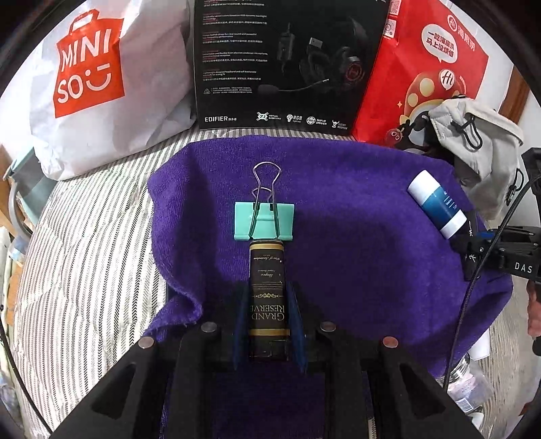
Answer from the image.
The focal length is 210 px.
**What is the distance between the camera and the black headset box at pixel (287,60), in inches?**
The camera is 6.6 inches from the black headset box at pixel (287,60).

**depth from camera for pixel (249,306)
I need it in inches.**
Maybe 4.4 inches.

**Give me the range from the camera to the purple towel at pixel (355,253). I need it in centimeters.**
Its depth is about 15.0 centimeters.

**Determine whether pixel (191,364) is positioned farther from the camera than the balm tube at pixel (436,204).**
no

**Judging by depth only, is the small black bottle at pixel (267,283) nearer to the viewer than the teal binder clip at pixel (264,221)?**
yes

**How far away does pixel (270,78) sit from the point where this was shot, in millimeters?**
Roughly 185 millimeters.

